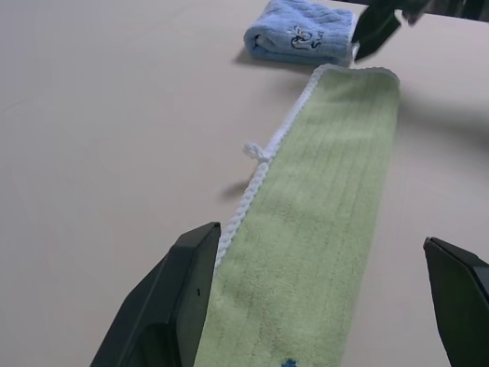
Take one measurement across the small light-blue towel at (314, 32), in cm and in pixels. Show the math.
Physical size ≈ 12.2 cm
Opposite edges: (252, 25), (350, 36)
Size in pixels = sqrt((350 - 252)^2 + (36 - 25)^2) = 99 px
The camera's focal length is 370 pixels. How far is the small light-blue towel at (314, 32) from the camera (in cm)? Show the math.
Depth = focal length * physical size / size in pixels = 370 * 12.2 / 99 = 45.6 cm
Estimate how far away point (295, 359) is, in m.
0.228
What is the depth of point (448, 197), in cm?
34.2
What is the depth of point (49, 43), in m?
0.489
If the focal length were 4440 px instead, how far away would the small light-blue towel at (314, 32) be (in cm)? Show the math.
Depth = focal length * physical size / size in pixels = 4440 * 12.2 / 99 = 547.2 cm
